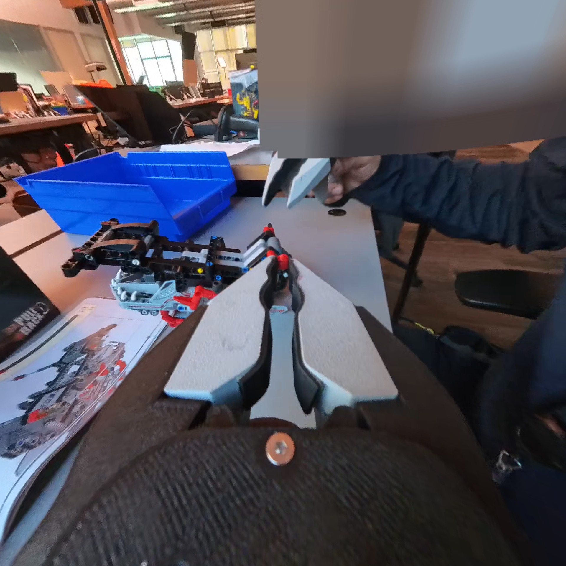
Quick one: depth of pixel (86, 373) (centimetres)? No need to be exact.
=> 22
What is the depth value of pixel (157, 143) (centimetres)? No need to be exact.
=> 76
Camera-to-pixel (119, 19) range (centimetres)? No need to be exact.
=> 482
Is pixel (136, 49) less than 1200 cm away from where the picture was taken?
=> yes
